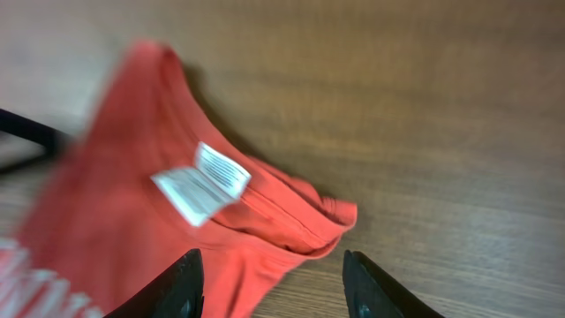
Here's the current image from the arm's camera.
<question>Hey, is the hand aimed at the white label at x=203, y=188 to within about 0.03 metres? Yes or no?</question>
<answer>no</answer>
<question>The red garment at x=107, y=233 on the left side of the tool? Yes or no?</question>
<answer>yes</answer>
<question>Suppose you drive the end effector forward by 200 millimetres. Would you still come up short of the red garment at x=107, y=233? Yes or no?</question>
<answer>no</answer>
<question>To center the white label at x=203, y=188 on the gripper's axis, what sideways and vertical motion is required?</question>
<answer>0.055 metres left / 0.033 metres down</answer>
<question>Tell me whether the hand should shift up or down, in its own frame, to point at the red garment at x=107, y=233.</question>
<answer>down</answer>
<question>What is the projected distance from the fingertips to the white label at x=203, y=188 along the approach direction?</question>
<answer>~0.104 metres</answer>
